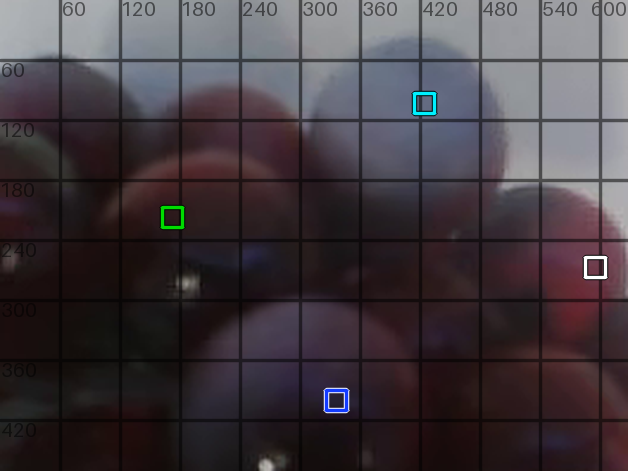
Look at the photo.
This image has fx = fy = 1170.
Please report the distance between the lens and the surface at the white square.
108 mm
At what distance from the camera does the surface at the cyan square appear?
102 mm
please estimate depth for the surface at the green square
92 mm
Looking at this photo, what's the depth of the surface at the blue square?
82 mm
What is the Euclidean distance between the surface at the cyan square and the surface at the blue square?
31 mm
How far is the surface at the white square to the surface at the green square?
41 mm
